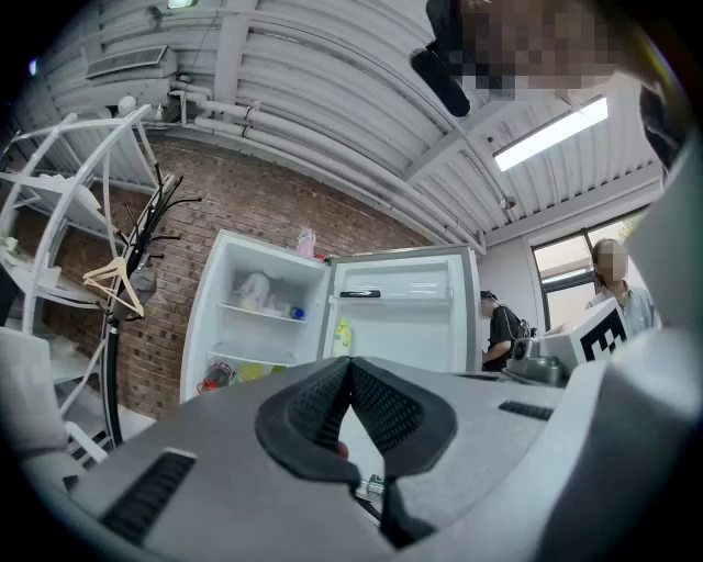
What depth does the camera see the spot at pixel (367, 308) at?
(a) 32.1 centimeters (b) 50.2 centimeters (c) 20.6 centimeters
b
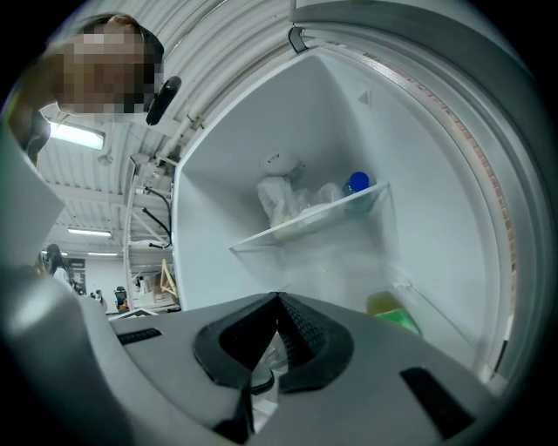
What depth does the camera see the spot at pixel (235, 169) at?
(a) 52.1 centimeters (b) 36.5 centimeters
b
